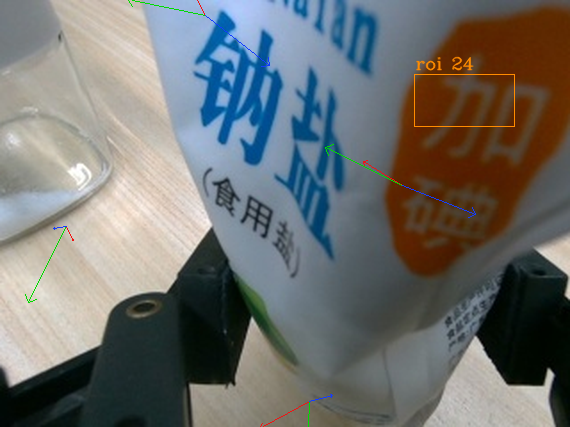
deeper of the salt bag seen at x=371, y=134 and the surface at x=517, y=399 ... The surface at x=517, y=399
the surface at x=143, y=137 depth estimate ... 20.3 centimeters
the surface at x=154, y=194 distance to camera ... 18.2 centimeters
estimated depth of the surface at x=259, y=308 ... 7.2 centimeters
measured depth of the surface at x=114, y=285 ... 15.5 centimeters
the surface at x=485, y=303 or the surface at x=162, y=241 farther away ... The surface at x=162, y=241
